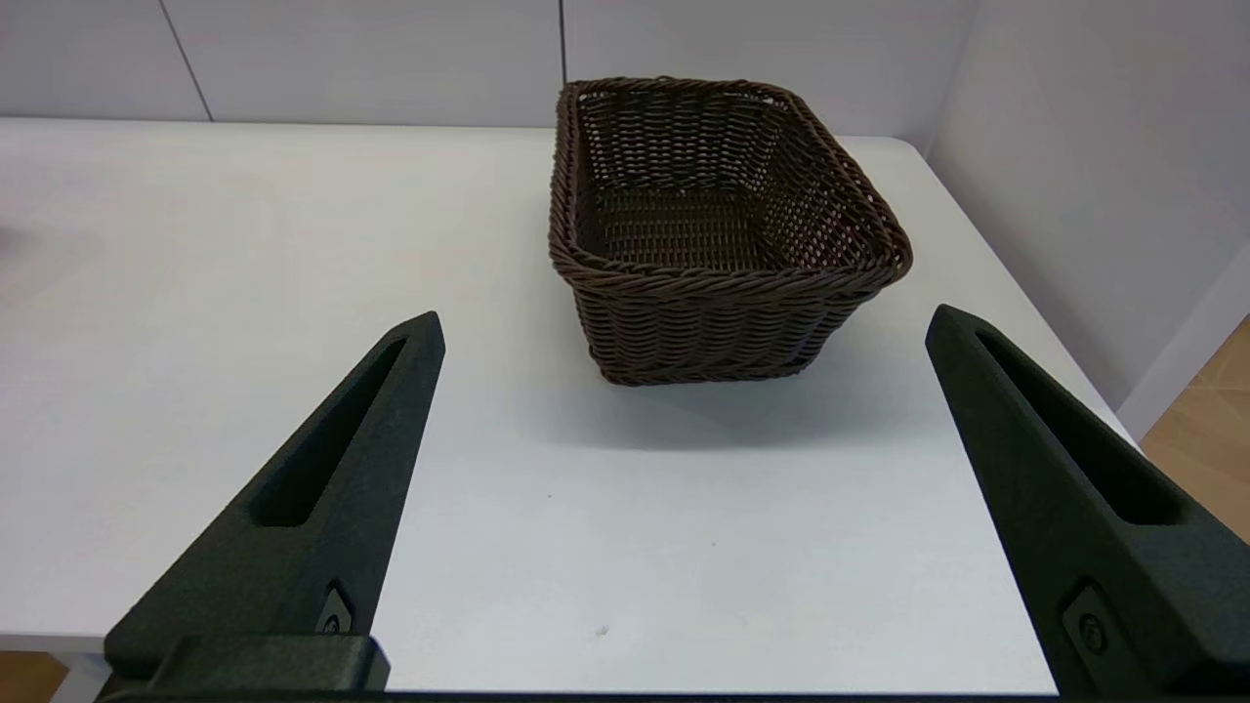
The brown basket @ column 727, row 242 less wide than 390 mm? Answer in JSON. Answer: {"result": true}
